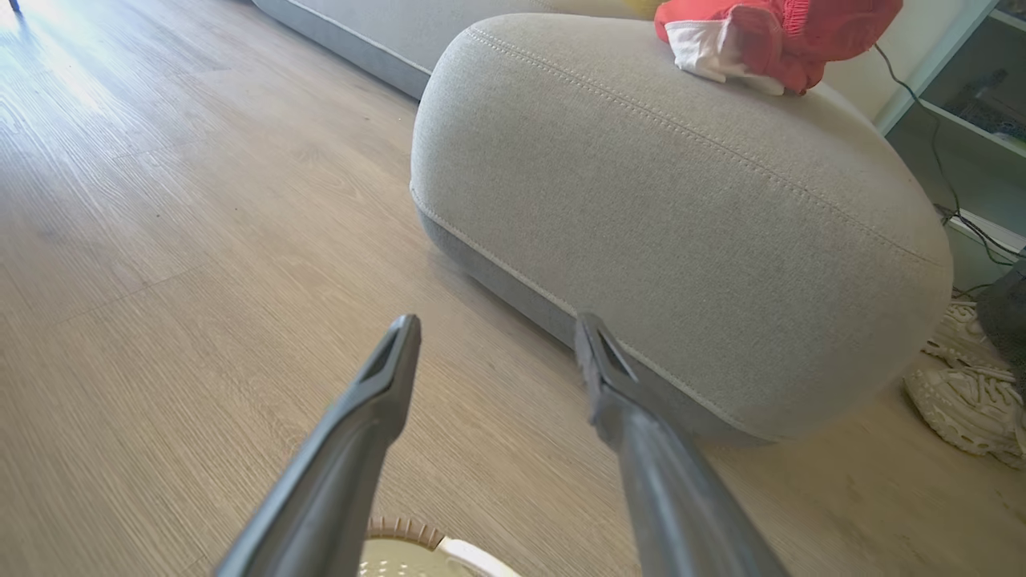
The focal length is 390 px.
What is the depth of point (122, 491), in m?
0.317
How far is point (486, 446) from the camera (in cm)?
43.1
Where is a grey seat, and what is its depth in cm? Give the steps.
Location: (681, 201)
Opposite edges: (447, 47), (910, 361)
Size in pixels = sqrt((910 - 447)^2 + (361 - 47)^2) = 559 px
Physical size: about 53.3 cm
Distance = focal length * physical size / size in pixels = 390 * 53.3 / 559 = 37.2 cm
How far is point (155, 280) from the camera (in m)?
0.466
